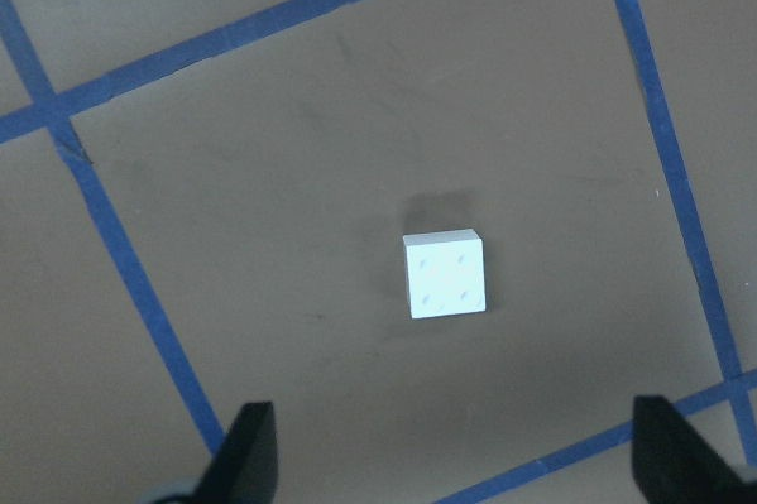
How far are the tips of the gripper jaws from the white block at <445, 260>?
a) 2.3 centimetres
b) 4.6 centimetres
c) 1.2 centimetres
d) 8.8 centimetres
d

